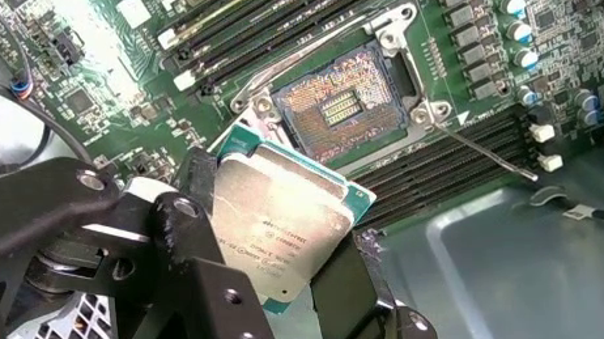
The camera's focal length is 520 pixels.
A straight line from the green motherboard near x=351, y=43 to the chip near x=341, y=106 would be 1.3 inches long.
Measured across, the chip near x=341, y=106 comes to 2.3 inches.
